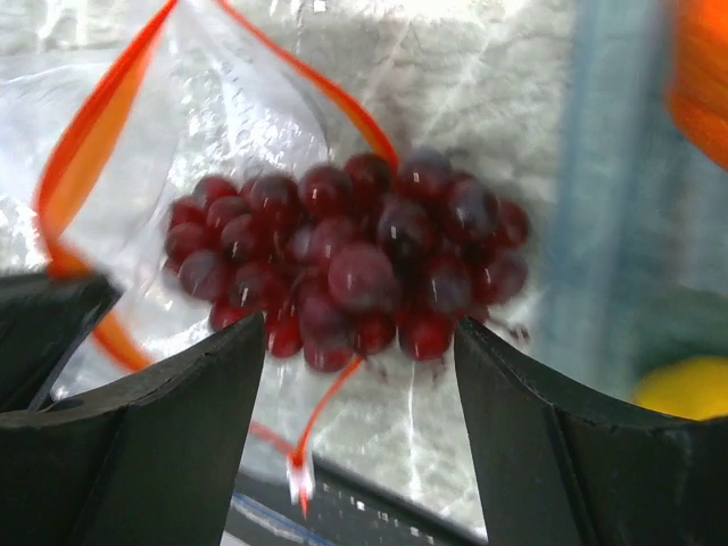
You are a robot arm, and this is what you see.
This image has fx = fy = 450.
**Question:** Please estimate how far the surface at (393, 199) lies from the surface at (545, 328). (Unit: cm)
**Answer:** Somewhere around 9.2 cm.

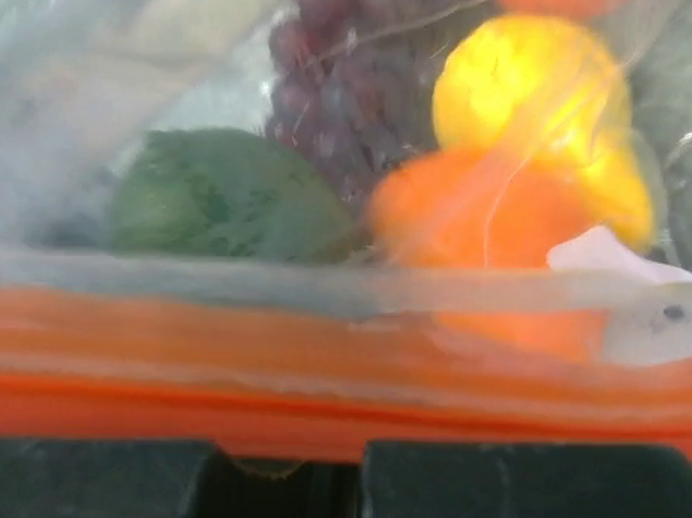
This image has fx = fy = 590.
**Question:** Please estimate how far the surface at (15, 15) lies from the surface at (673, 261). (Unit: cm)
**Answer:** Somewhere around 44.4 cm.

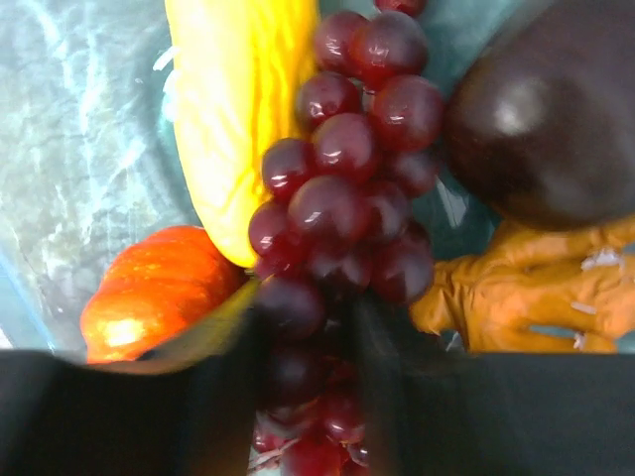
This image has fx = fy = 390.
**Question:** Please estimate how far the surface at (189, 291) lies from the surface at (596, 259). (Unit: cm)
**Answer:** Somewhere around 13.9 cm.

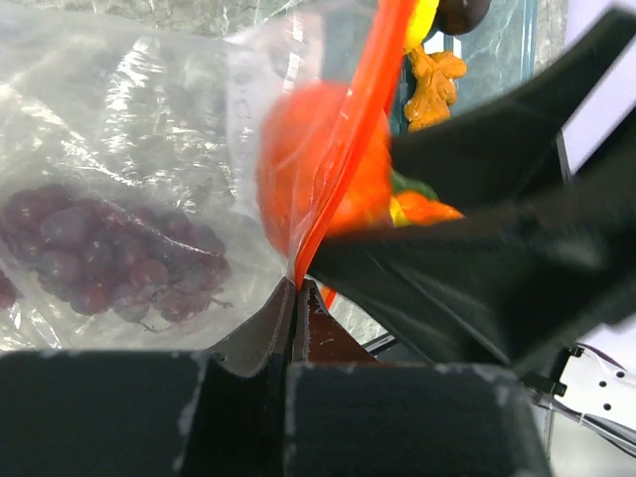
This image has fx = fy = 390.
**Question:** Please estimate how far the surface at (134, 221) lies from the surface at (616, 372). (Unit: cm)
**Answer:** Somewhere around 48.3 cm.

